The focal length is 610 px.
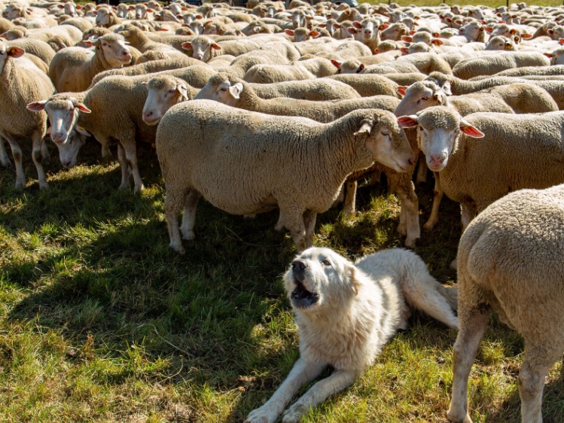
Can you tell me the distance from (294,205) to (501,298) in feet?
8.64

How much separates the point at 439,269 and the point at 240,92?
2986mm

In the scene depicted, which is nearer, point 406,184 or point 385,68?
point 406,184

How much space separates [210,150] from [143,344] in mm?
1957

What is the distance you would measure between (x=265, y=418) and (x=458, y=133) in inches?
118

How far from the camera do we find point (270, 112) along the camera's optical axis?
6.78 m

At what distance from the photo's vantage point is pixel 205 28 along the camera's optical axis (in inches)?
592

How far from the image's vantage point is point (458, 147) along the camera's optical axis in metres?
5.58

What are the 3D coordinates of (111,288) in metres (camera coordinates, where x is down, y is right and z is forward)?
(0.66, -1.46, 5.37)

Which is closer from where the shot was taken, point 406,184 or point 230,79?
point 406,184

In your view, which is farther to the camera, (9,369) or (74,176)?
(74,176)

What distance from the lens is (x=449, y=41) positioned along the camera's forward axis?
13.4 m

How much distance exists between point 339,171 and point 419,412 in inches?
91.1

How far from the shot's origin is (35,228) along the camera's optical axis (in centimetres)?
648

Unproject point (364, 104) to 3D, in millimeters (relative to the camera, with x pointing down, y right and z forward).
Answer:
(-1154, 891, 6530)

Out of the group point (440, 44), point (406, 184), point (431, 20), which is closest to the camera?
point (406, 184)

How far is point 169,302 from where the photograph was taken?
510 centimetres

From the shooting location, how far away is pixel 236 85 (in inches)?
270

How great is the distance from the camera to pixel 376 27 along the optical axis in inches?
534

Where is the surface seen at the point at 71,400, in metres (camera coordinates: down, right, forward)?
(1.20, -1.33, 4.03)

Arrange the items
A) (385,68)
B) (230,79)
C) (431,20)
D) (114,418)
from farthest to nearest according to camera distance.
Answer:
1. (431,20)
2. (385,68)
3. (230,79)
4. (114,418)

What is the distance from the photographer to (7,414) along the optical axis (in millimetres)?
3884

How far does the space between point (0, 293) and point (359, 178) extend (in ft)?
12.8
